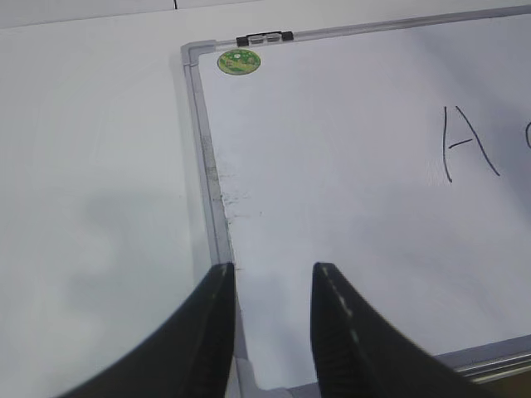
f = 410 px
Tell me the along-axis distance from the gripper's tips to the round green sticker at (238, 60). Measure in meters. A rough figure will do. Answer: The round green sticker at (238, 60) is 0.45 m ahead.
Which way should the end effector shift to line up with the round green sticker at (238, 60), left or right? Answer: Left, judging by the image.
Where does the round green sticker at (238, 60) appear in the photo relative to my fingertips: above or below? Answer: The round green sticker at (238, 60) appears above the fingertips in the photo.
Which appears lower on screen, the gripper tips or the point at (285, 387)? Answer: In the photo, the point at (285, 387) appears lower than the gripper tips.
